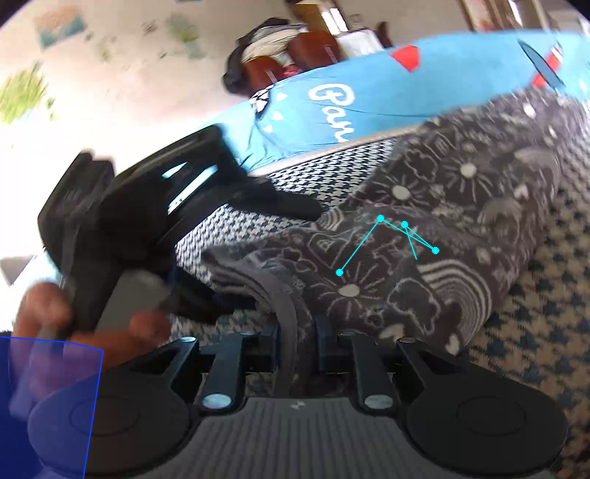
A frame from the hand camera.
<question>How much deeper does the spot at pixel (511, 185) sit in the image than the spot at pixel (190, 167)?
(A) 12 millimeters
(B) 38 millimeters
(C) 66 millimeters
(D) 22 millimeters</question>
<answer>(C) 66 millimeters</answer>
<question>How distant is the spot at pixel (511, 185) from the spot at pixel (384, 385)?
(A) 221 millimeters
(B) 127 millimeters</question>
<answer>(A) 221 millimeters</answer>
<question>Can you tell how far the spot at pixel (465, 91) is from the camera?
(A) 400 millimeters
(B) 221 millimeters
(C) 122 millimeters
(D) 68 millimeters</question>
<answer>(A) 400 millimeters</answer>
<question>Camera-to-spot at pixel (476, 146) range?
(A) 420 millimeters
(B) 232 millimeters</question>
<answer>(B) 232 millimeters</answer>
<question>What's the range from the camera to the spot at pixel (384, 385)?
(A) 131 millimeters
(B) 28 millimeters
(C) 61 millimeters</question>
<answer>(C) 61 millimeters</answer>
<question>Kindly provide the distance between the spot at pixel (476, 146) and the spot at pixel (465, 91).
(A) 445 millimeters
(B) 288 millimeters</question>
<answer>(B) 288 millimeters</answer>
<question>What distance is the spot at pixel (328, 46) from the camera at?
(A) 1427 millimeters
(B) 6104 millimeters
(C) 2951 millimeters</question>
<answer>(A) 1427 millimeters</answer>
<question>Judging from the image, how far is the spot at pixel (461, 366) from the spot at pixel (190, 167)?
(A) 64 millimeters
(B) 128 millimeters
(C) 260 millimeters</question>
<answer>(B) 128 millimeters</answer>
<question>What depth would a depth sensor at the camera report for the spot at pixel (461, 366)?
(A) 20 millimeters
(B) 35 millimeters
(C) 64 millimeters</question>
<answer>(C) 64 millimeters</answer>
